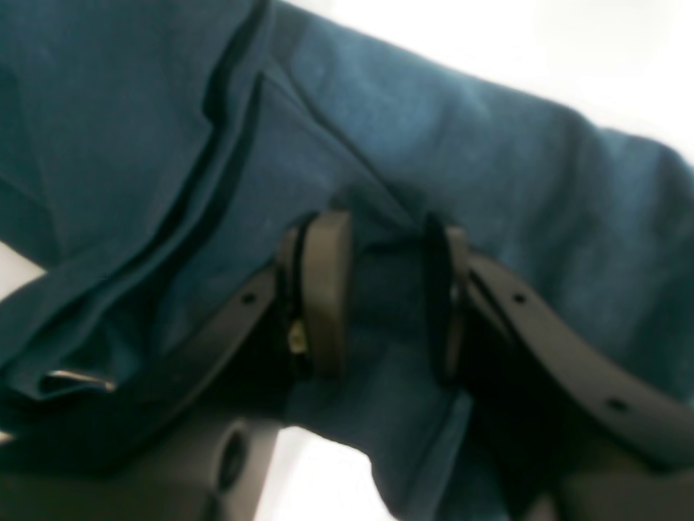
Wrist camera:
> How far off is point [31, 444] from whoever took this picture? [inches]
2.1
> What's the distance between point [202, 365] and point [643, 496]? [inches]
2.5
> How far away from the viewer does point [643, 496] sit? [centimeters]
3.8
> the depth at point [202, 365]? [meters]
0.068
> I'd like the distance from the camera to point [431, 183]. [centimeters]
12.5
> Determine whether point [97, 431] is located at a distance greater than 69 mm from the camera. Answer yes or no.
no
